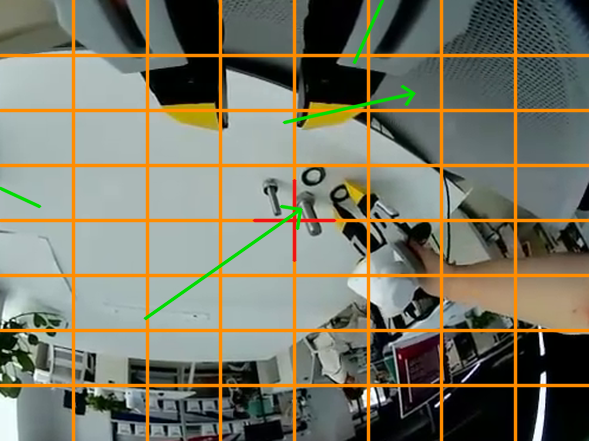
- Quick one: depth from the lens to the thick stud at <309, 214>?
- 356 mm.
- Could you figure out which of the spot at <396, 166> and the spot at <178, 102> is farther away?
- The spot at <396, 166> is more distant.
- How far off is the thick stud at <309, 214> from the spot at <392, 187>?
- That's roughly 173 mm.
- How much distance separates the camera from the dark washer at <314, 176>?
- Close to 359 mm.
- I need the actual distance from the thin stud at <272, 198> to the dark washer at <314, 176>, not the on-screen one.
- 73 mm or so.
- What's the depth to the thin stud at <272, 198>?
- Estimated at 327 mm.
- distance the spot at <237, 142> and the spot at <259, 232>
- My estimate is 175 mm.
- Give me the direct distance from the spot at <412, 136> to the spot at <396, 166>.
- 59 mm or so.
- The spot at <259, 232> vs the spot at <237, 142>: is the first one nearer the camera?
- no
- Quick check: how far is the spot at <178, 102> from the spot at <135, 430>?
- I'd say 5743 mm.
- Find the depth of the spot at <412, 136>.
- Estimated at 341 mm.
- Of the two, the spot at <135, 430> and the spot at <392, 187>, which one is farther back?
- The farther one is the spot at <135, 430>.
